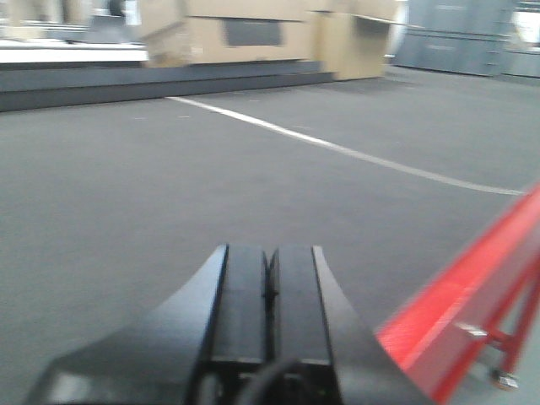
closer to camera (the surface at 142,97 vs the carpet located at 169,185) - The carpet located at 169,185.
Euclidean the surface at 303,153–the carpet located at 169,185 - 263 mm.
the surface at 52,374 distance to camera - 67 mm.
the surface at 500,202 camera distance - 589 mm.
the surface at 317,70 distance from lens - 1542 mm.
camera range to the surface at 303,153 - 734 mm.
